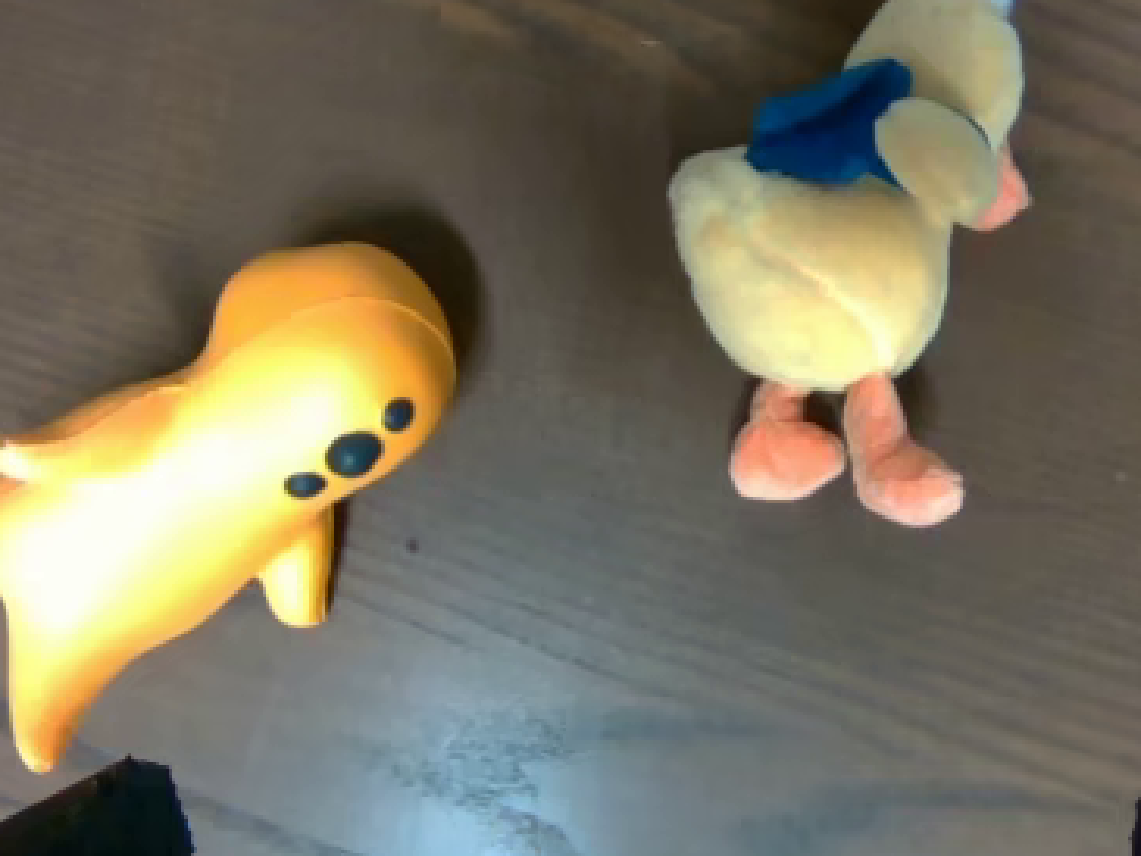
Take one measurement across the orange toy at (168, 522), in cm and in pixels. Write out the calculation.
Actual size: about 12.8 cm
Endpoints: (10, 632), (445, 332)
Apparent size = sqrt((445 - 10)^2 + (632 - 332)^2) = 528 px
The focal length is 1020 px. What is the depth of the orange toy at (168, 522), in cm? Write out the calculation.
Distance from the camera = focal length * actual size / apparent size = 1020 * 12.8 / 528 = 24.7 cm
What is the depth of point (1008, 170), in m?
0.284
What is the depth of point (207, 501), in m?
0.243
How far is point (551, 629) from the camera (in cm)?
30.4
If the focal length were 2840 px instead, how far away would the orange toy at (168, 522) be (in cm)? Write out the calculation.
Distance from the camera = focal length * actual size / apparent size = 2840 * 12.8 / 528 = 68.8 cm
